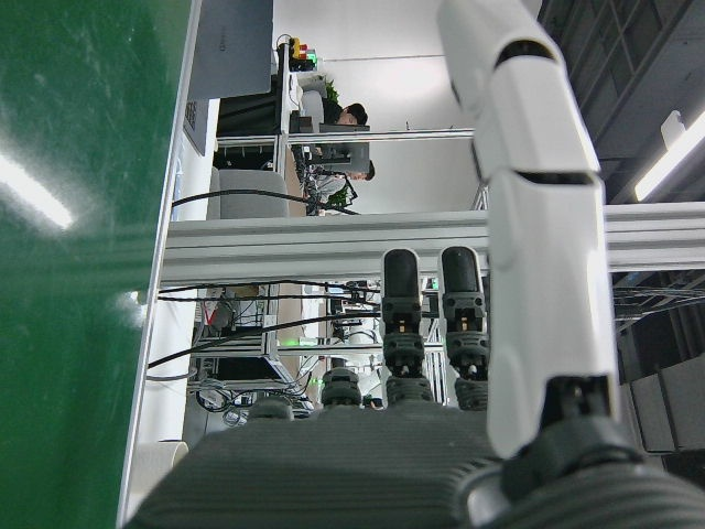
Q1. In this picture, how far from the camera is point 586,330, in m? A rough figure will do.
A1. Close to 0.09 m.

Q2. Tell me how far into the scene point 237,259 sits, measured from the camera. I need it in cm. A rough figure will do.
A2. Estimated at 50 cm.

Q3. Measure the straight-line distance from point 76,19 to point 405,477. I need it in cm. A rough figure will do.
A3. Roughly 25 cm in a straight line.

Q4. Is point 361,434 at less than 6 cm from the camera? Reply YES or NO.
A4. NO.

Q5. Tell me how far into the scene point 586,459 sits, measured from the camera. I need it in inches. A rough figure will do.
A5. About 3 in from the camera.

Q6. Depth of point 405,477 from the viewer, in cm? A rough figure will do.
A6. It's 10 cm away.

